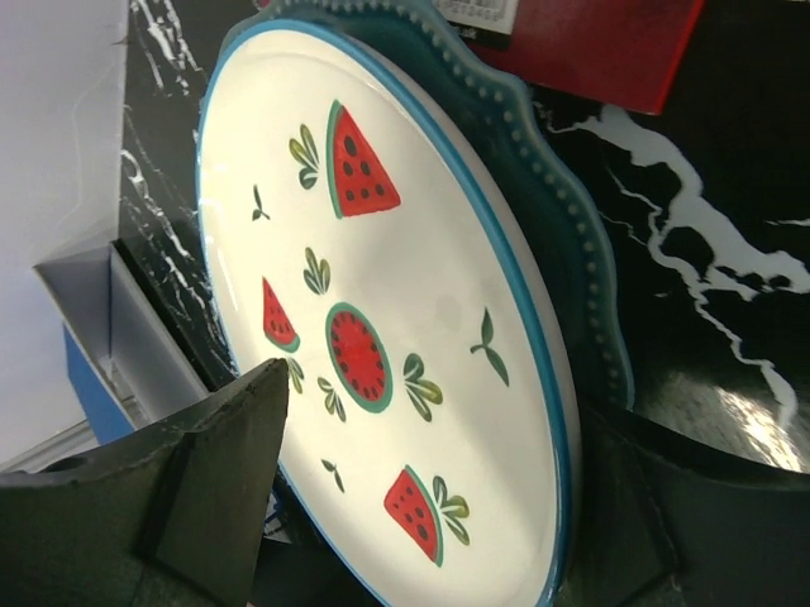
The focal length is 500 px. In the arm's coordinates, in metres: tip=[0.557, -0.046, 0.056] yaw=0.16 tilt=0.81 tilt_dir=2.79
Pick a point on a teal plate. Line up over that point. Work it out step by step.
Teal plate: at (485, 100)
Where the gripper would land: (416, 365)
Error right in the image: about 0.013 m
Error up in the image: about 0.076 m
Image right, in the arm's axes = (cos(yaw), sin(yaw)) = (cos(0.16), sin(0.16)) = (0.987, 0.159)
Image up, in the arm's axes = (-sin(yaw), cos(yaw)) = (-0.159, 0.987)
Move = error right * image right + error up * image up = 0.013 * (0.987, 0.159) + 0.076 * (-0.159, 0.987) = (0.001, 0.077) m
New position = tip + move = (0.557, -0.046) + (0.001, 0.077) = (0.558, 0.031) m
Length of the move = sqrt(0.001^2 + 0.077^2) = 0.077 m
Lined up already (within 0.02 m)? 0.077 >= 0.02, so no
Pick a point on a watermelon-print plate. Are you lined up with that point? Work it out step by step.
Watermelon-print plate: at (370, 259)
Where the gripper would land: (416, 365)
Error right in the image: about -0.022 m
Error up in the image: about 0.028 m
Image right, in the arm's axes = (cos(yaw), sin(yaw)) = (cos(0.16), sin(0.16)) = (0.987, 0.159)
Image up, in the arm's axes = (-sin(yaw), cos(yaw)) = (-0.159, 0.987)
Move = error right * image right + error up * image up = -0.022 * (0.987, 0.159) + 0.028 * (-0.159, 0.987) = (-0.026, 0.024) m
New position = tip + move = (0.557, -0.046) + (-0.026, 0.024) = (0.531, -0.022) m
Length of the move = sqrt((-0.026)^2 + 0.024^2) = 0.035 m
Lined up (within 0.02 m)? 0.035 >= 0.02, so no
